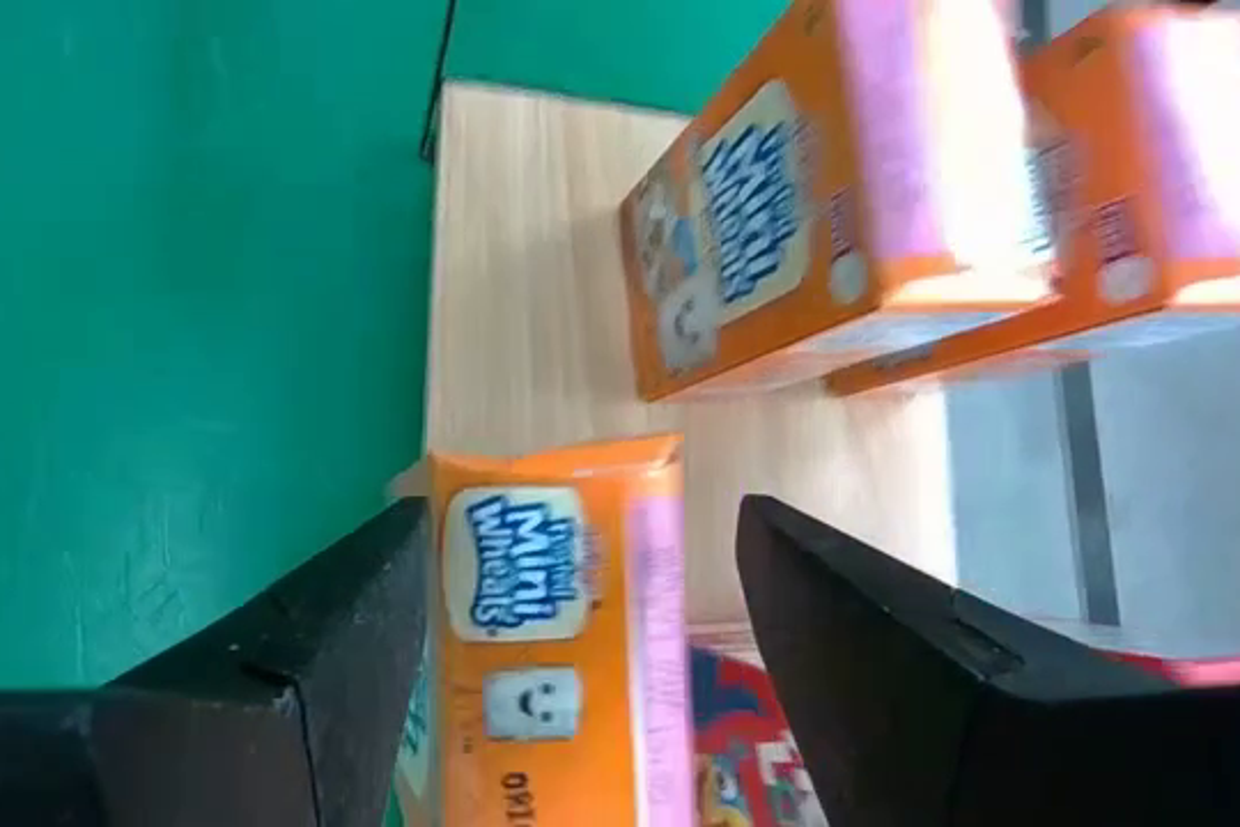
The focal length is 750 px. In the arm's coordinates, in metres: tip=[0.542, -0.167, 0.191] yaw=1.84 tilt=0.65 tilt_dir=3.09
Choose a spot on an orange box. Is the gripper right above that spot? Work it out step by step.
Orange box: pixel (556, 621)
Spot straight below the gripper: (602, 540)
Error right in the image ≈ -0.007 m
Error up in the image ≈ -0.011 m
Image right, in the arm's axes = (cos(yaw), sin(yaw)) = (cos(1.84), sin(1.84)) = (-0.266, 0.964)
Image up, in the arm's axes = (-sin(yaw), cos(yaw)) = (-0.964, -0.266)
Move = error right * image right + error up * image up = -0.007 * (-0.266, 0.964) + (-0.011) * (-0.964, -0.266) = (0.012, -0.004) m
Goal = tip + move = (0.542, -0.167) + (0.012, -0.004) = (0.554, -0.171) m
Length of the move = sqrt(0.012^2 + (-0.004)^2) = 0.013 m
Lined up (within 0.02 m)? 0.013 < 0.02, so yes
